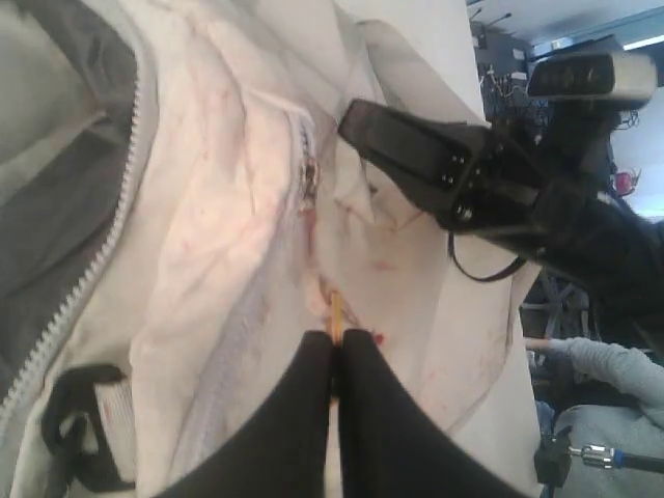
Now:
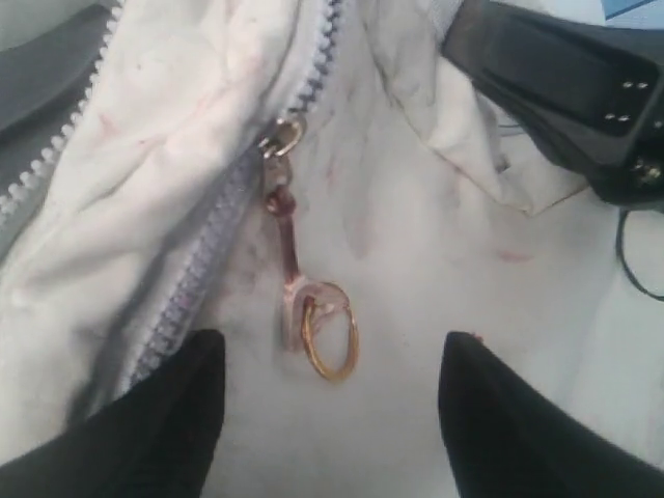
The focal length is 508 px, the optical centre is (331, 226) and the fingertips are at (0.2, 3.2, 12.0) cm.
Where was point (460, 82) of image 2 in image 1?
[350, 151]
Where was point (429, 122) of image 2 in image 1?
[332, 181]
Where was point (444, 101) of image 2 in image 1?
[341, 165]
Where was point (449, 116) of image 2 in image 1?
[345, 175]
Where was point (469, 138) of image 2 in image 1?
[357, 187]
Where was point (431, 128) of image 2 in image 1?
[334, 184]
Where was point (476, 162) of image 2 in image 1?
[360, 201]
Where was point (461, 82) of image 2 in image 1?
[350, 151]
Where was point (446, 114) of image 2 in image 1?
[343, 174]
